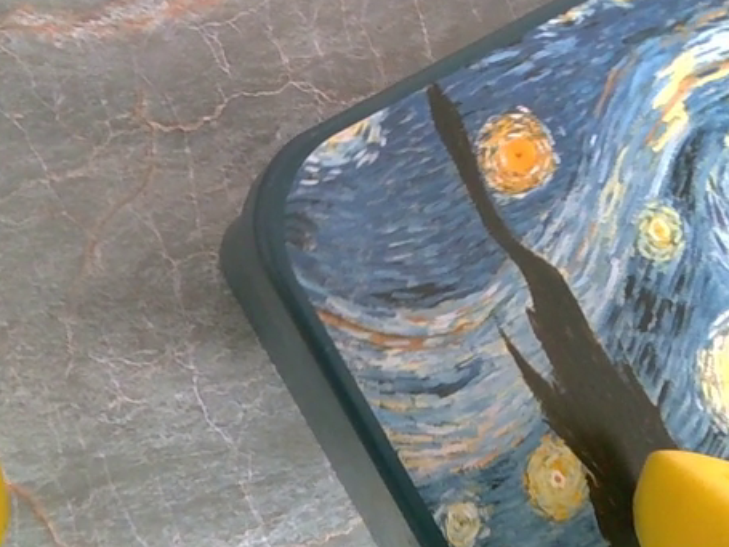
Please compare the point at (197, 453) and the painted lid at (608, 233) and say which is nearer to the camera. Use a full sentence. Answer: The point at (197, 453) and the painted lid at (608, 233) differ in depth, and the closer of them is the painted lid at (608, 233).
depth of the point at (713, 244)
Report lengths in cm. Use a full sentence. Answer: In this image, the depth of the point at (713, 244) is roughly 10.6 cm.
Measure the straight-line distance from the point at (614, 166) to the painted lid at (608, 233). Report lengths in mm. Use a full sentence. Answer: Measured point to point, the point at (614, 166) and the painted lid at (608, 233) are 11 mm apart.
